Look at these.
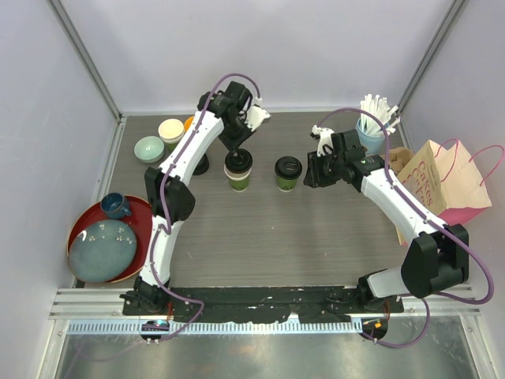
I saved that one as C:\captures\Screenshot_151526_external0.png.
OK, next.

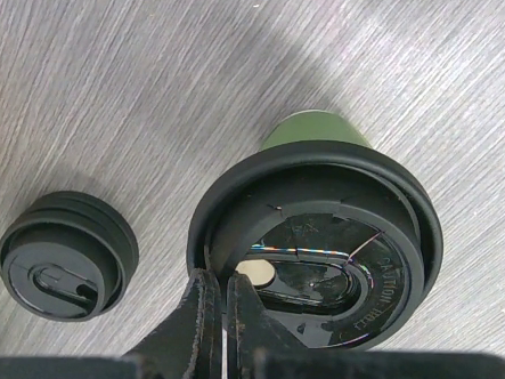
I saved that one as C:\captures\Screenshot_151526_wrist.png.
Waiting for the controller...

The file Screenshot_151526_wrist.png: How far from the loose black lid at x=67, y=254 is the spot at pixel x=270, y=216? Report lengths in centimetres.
19 centimetres

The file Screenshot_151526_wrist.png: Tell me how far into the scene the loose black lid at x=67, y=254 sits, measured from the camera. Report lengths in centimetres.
28 centimetres

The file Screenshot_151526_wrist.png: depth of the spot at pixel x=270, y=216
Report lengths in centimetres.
13 centimetres

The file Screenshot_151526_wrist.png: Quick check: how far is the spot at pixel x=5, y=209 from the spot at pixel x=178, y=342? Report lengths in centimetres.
29 centimetres

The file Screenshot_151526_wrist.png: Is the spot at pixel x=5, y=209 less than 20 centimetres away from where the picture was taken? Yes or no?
no

